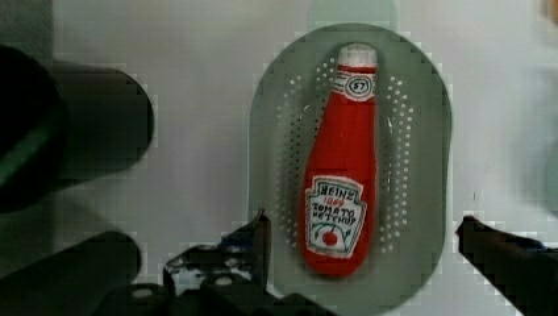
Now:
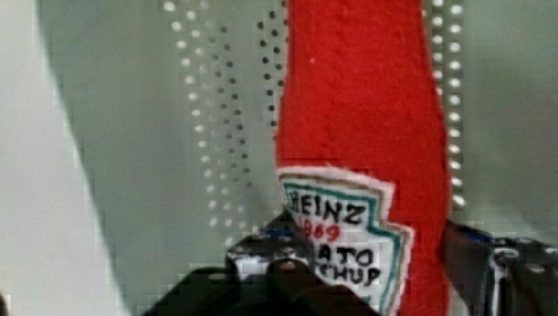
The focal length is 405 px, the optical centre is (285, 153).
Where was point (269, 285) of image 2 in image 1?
on the gripper
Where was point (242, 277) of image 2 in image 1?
on the gripper
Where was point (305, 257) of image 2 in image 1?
on the gripper
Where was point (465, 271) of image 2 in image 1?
on the gripper
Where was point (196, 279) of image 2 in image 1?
on the gripper
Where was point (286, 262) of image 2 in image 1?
on the gripper
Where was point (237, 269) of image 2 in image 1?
on the gripper
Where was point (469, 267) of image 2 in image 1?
on the gripper
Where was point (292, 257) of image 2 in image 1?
on the gripper
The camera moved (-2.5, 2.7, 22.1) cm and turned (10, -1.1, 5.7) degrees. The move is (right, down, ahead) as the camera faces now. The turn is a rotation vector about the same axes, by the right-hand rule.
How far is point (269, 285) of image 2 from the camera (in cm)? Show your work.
Match in image 1: it moves with the camera, so can't triangulate
Depth by eye ≈ 10.6 cm
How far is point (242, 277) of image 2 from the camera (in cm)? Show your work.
Match in image 1: it moves with the camera, so can't triangulate
Depth by eye ≈ 11.1 cm
